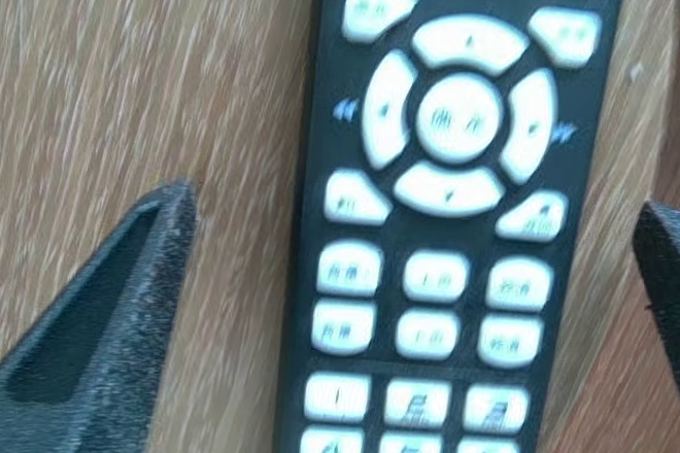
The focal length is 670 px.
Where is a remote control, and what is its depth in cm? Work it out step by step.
Location: (439, 287)
Edge pixels: (299, 206), (575, 234)
Apparent size = sqrt((575 - 299)**2 + (234 - 206)**2) = 277 px
Actual size ~ 5.0 cm
Depth = focal length * actual size / apparent size = 670 * 5.0 / 277 = 12.1 cm
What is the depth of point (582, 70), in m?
0.11
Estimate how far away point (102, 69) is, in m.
0.12
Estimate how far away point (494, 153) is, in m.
0.12
